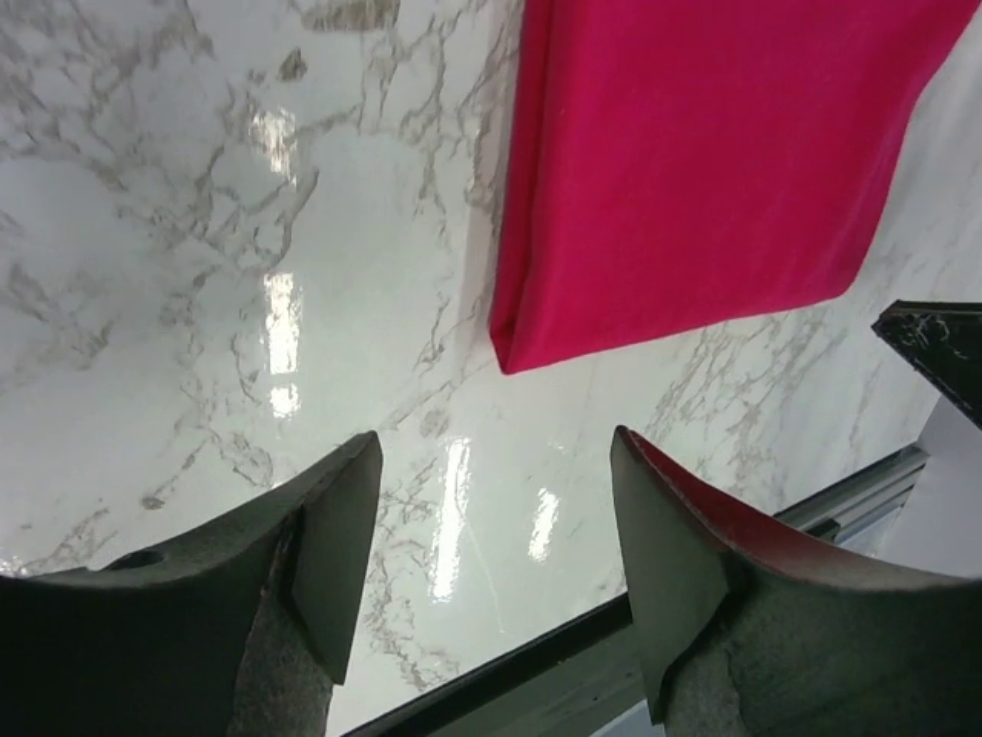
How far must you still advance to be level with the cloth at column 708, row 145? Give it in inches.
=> 5.1 in ahead.
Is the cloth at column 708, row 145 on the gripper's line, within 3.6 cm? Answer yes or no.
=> no
